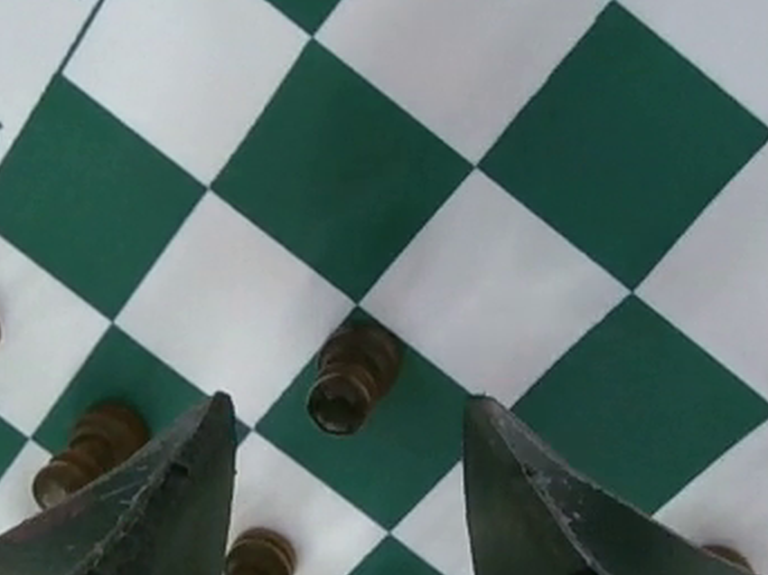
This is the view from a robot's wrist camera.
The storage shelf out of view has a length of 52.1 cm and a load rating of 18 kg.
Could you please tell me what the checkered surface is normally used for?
Playing board games
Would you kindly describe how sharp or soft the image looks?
The image is somewhat soft and grainy, with little fine detail.
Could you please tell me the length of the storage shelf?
52.1 cm
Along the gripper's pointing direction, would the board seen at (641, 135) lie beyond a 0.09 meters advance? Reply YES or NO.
NO
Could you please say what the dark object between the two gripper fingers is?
It is a dark brown chess piece.
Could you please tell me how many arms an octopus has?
An octopus has eight arms.
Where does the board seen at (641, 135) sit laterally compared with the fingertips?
right: 0.052 meters
